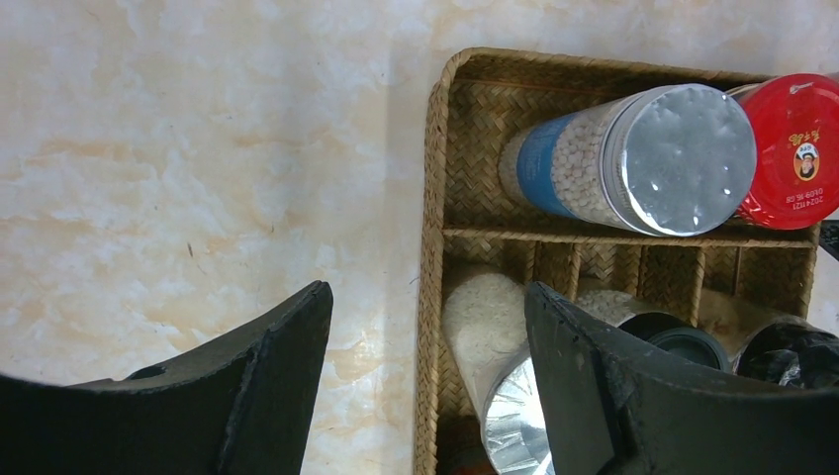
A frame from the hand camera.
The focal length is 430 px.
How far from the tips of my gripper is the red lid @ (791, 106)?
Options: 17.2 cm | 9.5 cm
17.2 cm

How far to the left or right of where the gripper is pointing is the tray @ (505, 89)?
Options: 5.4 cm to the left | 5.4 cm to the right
5.4 cm to the right

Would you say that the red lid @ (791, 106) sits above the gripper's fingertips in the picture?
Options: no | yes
yes

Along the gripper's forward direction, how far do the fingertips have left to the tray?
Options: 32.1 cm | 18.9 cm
18.9 cm

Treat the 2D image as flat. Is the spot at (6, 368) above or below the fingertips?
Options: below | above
below

